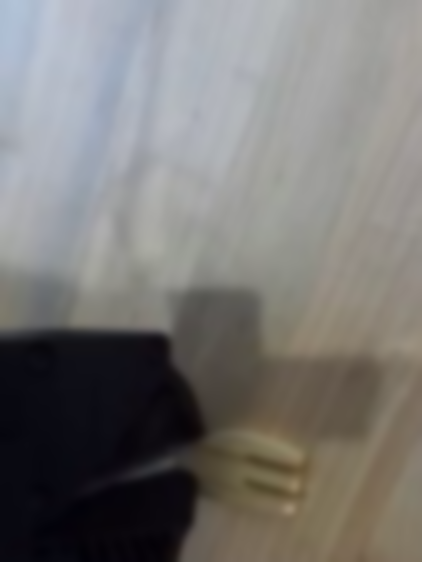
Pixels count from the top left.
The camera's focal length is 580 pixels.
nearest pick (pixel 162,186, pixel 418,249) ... pixel 418,249
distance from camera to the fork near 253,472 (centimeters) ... 20.3
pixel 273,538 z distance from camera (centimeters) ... 19.4
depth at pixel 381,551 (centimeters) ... 17.7
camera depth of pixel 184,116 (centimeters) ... 20.9
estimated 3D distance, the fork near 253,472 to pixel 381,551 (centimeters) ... 5.0
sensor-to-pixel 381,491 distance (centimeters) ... 17.7
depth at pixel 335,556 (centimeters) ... 18.4
